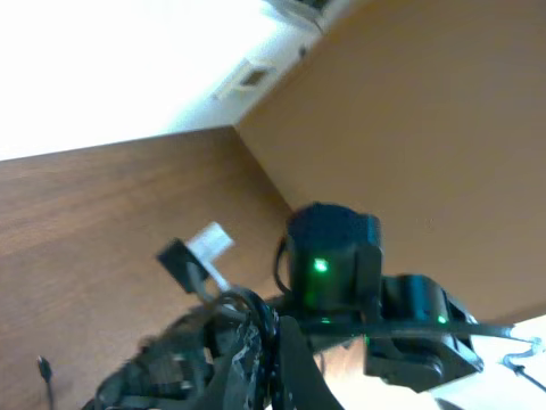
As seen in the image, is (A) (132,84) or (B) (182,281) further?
(A) (132,84)

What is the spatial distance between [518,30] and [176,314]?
34.33 inches

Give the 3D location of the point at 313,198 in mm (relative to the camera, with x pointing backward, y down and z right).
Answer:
(-1060, -18, 116)

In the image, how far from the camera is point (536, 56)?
0.735 metres

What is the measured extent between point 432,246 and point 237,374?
3.147 ft

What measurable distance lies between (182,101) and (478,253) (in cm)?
77.4

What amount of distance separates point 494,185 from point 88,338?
85.7 cm

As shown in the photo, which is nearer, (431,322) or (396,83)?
(431,322)

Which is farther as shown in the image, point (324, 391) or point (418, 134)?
point (418, 134)

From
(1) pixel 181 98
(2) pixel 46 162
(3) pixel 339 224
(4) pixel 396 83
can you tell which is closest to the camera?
(3) pixel 339 224

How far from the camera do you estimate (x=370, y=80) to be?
906 millimetres

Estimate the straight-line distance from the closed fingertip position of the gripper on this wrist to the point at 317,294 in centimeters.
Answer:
17.6

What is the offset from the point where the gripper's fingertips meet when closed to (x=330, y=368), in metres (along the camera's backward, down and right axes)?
(-0.763, 0.348, 0.134)

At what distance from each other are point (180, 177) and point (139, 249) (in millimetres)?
235

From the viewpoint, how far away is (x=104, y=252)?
0.623 meters

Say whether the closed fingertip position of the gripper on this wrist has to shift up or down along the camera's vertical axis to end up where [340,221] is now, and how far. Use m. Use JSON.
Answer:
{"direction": "up", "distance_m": 0.022}

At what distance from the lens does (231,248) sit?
846 mm

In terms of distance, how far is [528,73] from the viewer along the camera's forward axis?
74.7cm

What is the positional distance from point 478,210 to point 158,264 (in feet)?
2.363

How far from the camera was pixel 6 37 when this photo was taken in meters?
0.413

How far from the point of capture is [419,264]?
0.954 m

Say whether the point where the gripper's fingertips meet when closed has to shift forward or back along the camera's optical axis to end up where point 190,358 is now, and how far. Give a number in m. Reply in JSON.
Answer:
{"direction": "forward", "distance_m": 0.172}

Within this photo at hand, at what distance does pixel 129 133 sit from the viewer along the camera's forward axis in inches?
30.57

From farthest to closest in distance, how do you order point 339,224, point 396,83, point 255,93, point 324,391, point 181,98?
point 255,93
point 396,83
point 181,98
point 339,224
point 324,391

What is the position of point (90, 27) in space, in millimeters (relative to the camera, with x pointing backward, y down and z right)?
(-477, -229, -236)

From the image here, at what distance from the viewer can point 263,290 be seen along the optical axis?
33.21 inches

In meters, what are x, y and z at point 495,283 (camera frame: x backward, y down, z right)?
(-0.877, 0.188, 0.537)
